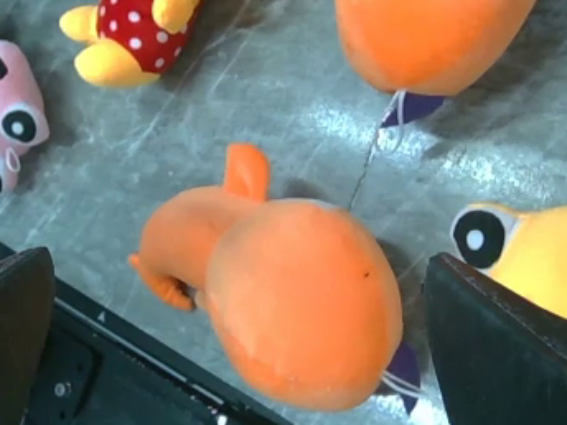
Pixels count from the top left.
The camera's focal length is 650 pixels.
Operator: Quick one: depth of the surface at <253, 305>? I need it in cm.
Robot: 33.6 centimeters
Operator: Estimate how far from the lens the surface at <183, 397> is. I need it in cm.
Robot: 46.1 centimeters
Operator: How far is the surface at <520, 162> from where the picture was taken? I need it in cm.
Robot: 38.0 centimeters
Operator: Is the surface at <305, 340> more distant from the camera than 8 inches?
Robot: yes
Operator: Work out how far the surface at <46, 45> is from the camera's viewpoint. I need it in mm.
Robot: 587 millimeters
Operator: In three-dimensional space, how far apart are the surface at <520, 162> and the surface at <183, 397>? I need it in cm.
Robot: 27.5 centimeters
